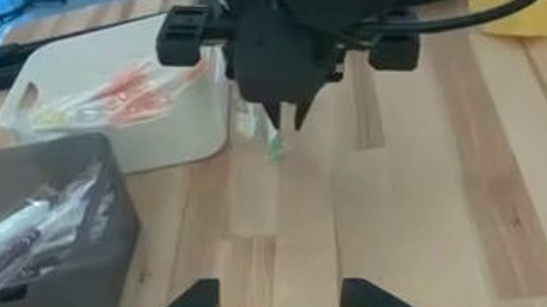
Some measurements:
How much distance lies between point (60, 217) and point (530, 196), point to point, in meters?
0.333 m
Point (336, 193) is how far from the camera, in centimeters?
42.9 cm
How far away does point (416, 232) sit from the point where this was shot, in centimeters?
38.4 cm
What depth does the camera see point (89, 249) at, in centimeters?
35.9 cm
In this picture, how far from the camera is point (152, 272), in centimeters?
41.0 cm
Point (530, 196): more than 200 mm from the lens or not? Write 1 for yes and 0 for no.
1
